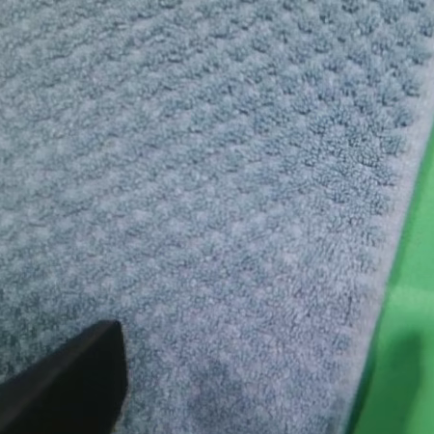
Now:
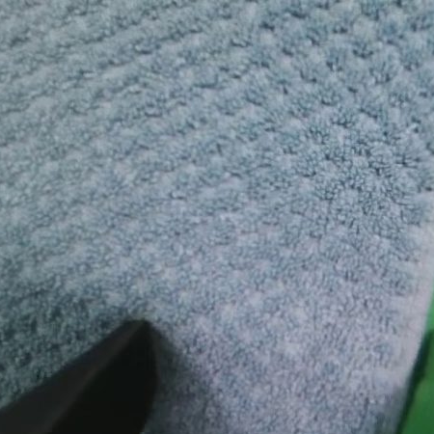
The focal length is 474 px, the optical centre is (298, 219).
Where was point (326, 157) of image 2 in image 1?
[319, 97]
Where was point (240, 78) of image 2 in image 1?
[248, 29]
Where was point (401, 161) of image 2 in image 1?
[381, 100]
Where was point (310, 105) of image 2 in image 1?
[305, 52]
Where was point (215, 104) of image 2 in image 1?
[227, 51]
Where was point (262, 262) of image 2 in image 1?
[265, 187]
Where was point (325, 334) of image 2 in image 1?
[317, 246]
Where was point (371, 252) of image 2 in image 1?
[355, 177]
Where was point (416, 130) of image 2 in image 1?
[393, 74]
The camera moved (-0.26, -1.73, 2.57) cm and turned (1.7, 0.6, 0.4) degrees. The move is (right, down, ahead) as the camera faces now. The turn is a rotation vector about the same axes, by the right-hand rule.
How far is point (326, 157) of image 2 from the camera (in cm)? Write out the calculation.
Match in image 1: (319, 97)
Lens distortion: small
Without the rotation = (319, 97) rotated by (-1.7, -0.6, -0.4) degrees = (313, 112)
Shift in y = 112 - 157 = -45 px
Pixels from centre = 112 - 219 = -107 px
Depth = (focal length * move down - pixels from centre * move ahead) / shift = (474 * (-1.73) - (-107) * 2.57) / (-45) = (-820.02 - (-274.99)) / (-45) = -545.03 / (-45) = 12.1 cm
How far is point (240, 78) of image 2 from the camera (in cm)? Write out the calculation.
Match in image 1: (248, 29)
Lens distortion: small
Without the rotation = (248, 29) rotated by (-1.7, -0.6, -0.4) degrees = (242, 45)
Shift in y = 45 - 78 = -33 px
Pixels from centre = 45 - 219 = -174 px
Depth = (focal length * move down - pixels from centre * move ahead) / shift = (474 * (-1.73) - (-174) * 2.57) / (-33) = (-820.02 - (-447.18)) / (-33) = -372.84 / (-33) = 11.3 cm
